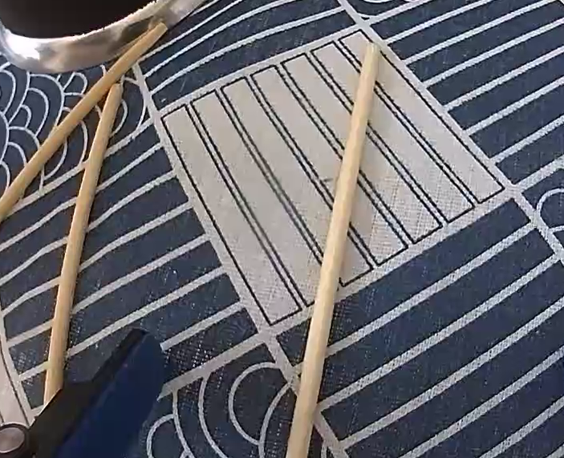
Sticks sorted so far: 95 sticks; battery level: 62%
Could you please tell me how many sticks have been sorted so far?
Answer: 95 sticks
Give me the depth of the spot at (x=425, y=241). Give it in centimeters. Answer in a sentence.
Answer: The camera depth at the spot at (x=425, y=241) is 12.2 centimeters.
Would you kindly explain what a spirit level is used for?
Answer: A spirit level is used to check whether a surface is perfectly horizontal or vertical.
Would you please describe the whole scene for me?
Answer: Three thin, light wooden sticks lie on a dark blue and off-white patterned cloth. Part of a shiny, metallic-rimmed object with a dark interior shows at the top left. A dark blue and black gripper part reaches in from the bottom left.
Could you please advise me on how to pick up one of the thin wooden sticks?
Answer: Grip it gently near the middle.
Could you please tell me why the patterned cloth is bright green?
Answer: The cloth is actually dark blue and off-white, not bright green.
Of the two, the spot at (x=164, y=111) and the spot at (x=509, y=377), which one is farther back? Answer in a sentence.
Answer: Of the two, the spot at (x=164, y=111) and the spot at (x=509, y=377), the farther is the spot at (x=164, y=111).
